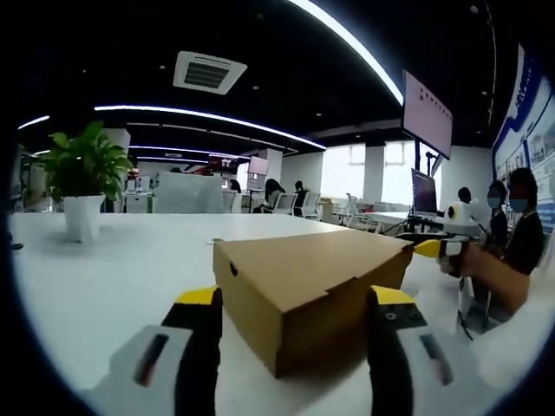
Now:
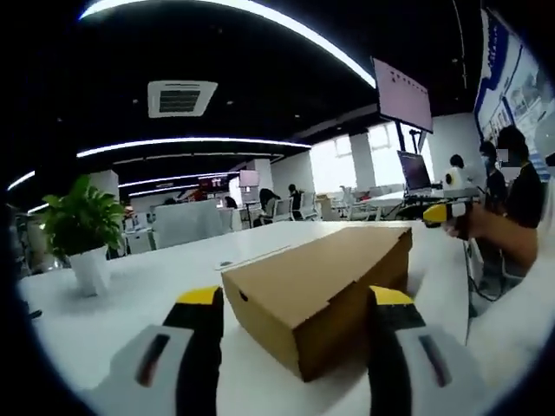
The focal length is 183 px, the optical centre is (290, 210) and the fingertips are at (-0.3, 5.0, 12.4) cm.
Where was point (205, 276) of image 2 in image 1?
[196, 251]
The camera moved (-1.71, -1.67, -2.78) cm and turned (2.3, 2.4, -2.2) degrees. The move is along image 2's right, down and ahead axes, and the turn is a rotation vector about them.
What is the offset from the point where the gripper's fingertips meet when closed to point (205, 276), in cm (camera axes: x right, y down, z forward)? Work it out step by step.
Match in image 1: (196, 251)
Lens distortion: too large to triangulate
Estimated depth: about 30.7 cm
Right of the camera: about -16.3 cm
Down from the camera: about 12.6 cm
From the fingertips = (right, down, depth) - fingertips = (-16.3, 12.6, 30.7) - (-0.3, 5.0, 12.4) = (-16.0, 7.6, 18.3) cm
If I closed now, would that point be between the fingertips? no
